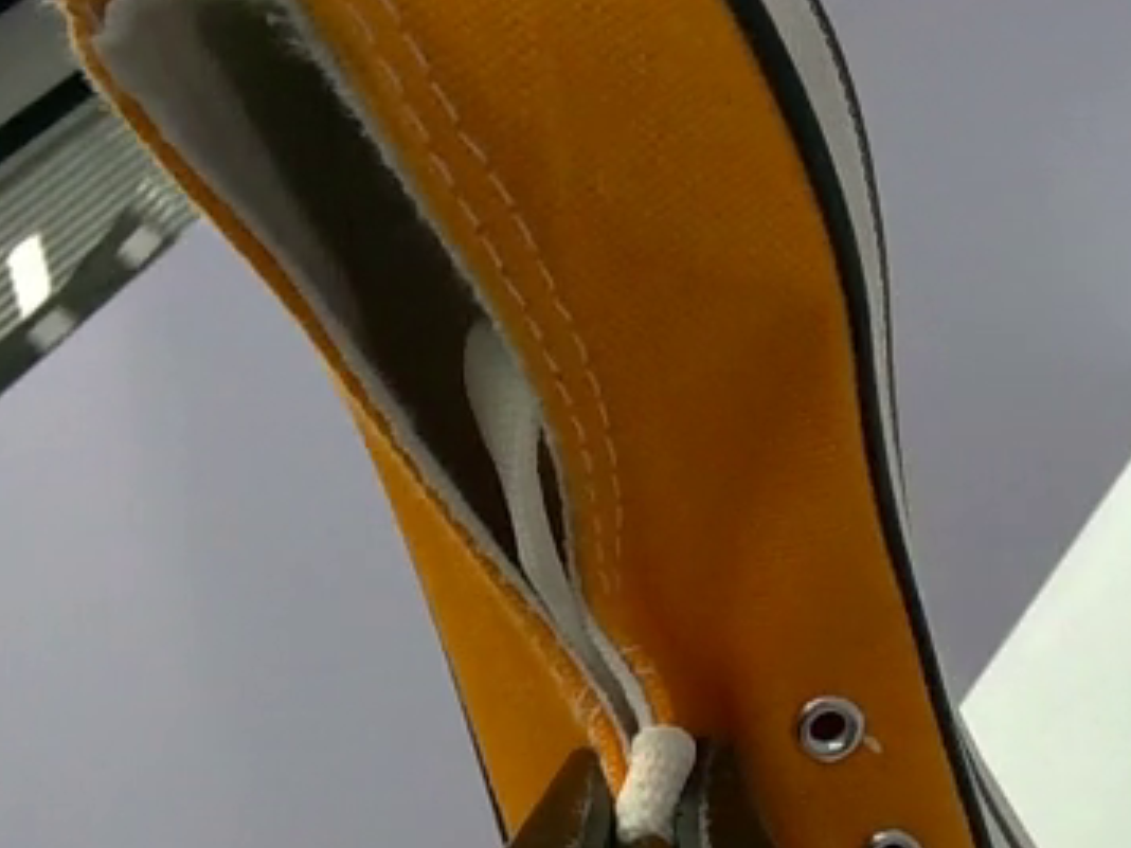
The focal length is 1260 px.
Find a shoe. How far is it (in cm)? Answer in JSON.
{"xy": [509, 100], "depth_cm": 10.2}
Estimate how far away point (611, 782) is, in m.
0.130
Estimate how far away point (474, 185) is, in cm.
10.4
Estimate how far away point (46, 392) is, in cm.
56.5
